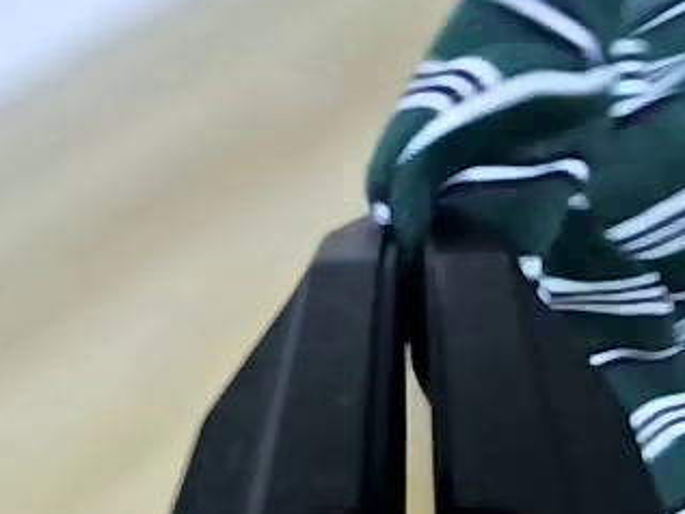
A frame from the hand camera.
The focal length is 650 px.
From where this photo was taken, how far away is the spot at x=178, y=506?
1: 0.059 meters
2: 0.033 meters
1
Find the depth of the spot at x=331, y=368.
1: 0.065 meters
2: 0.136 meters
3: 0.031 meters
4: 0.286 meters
1
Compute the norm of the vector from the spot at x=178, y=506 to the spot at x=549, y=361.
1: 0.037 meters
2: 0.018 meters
1
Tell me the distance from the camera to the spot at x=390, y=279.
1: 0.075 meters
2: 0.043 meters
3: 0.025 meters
1
